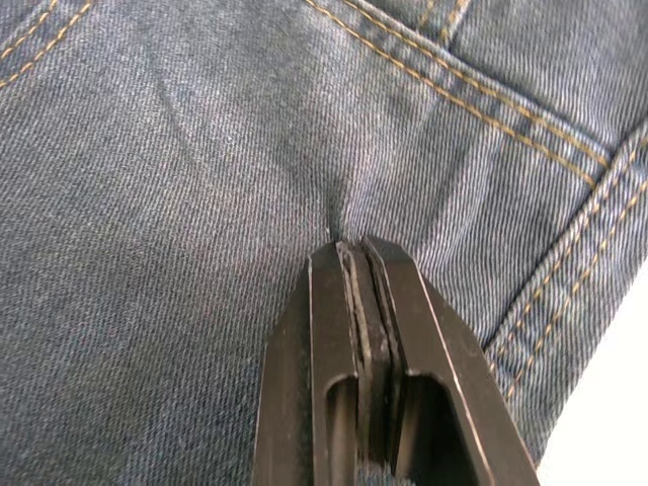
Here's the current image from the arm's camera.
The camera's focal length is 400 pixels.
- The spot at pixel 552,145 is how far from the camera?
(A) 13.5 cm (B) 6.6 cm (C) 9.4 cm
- (C) 9.4 cm
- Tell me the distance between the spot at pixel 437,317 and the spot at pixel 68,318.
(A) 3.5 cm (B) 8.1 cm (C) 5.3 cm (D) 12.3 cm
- (B) 8.1 cm
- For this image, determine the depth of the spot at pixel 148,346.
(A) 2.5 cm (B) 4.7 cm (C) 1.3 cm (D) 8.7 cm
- (D) 8.7 cm
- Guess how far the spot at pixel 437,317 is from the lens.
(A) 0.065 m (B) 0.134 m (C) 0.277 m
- (A) 0.065 m
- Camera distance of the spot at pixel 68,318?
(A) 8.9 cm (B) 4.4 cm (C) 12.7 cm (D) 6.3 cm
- (A) 8.9 cm
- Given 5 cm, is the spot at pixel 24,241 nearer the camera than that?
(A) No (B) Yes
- (A) No
